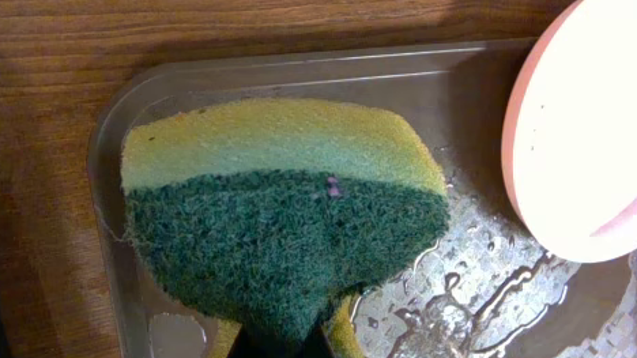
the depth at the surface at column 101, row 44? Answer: In camera coordinates, the surface at column 101, row 44 has a depth of 20.7 cm.
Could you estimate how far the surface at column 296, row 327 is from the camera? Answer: The distance between the lens and the surface at column 296, row 327 is 7.5 cm.
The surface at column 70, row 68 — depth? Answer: The estimated depth of the surface at column 70, row 68 from the camera is 20.4 cm.
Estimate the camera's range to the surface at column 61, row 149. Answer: The distance from the camera to the surface at column 61, row 149 is 20.8 cm.
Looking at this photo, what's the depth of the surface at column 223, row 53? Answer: The z-distance from the camera to the surface at column 223, row 53 is 22.8 cm.
